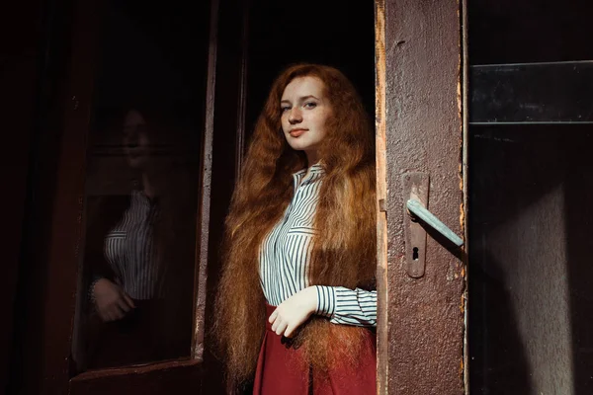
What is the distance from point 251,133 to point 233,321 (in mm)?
686

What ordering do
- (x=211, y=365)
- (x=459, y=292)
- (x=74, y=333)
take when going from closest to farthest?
1. (x=459, y=292)
2. (x=74, y=333)
3. (x=211, y=365)

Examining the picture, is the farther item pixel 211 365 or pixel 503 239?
pixel 211 365

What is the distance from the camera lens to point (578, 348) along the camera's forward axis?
4.24ft

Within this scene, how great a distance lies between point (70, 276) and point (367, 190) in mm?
832

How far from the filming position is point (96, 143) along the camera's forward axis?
150 cm

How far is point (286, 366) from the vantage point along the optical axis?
1.48 meters

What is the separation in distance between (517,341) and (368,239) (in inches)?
17.7

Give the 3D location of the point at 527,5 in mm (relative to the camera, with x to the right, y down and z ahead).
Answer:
(583, -485, 1358)

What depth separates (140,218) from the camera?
65.1 inches

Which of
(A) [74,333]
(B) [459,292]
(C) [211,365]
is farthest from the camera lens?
(C) [211,365]

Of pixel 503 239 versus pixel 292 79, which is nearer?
pixel 503 239

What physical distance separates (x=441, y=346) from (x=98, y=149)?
1.04 m

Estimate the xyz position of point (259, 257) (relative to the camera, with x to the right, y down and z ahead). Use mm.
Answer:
(-113, 183, 1643)

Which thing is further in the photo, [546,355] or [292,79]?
[292,79]

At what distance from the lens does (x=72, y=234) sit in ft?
4.50

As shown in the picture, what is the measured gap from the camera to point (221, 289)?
169cm

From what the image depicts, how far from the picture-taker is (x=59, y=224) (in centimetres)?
135

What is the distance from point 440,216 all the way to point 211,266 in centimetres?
83

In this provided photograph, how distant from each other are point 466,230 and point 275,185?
2.61ft

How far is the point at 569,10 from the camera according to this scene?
1358 mm

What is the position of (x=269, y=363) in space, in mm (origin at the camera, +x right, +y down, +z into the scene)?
(-78, 478, 1543)

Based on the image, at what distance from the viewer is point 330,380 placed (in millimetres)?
1429
